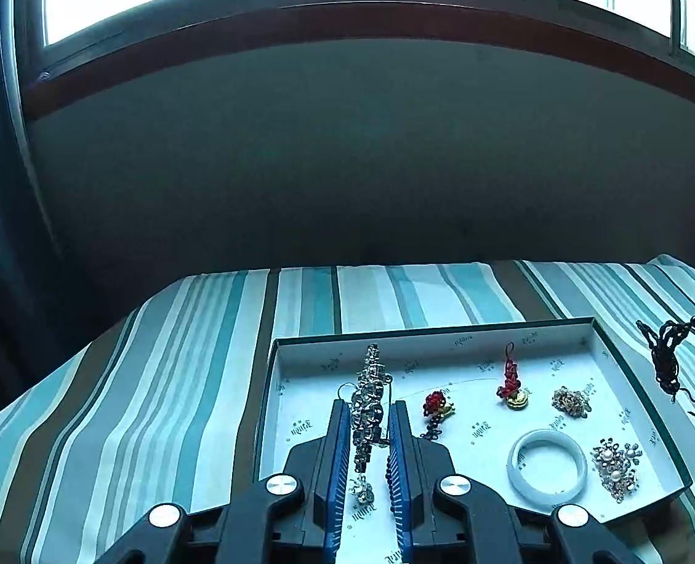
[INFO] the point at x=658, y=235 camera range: 763 millimetres.
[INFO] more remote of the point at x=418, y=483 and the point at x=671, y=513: The point at x=671, y=513.
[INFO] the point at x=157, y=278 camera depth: 779 millimetres.
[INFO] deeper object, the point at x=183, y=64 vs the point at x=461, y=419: The point at x=183, y=64.
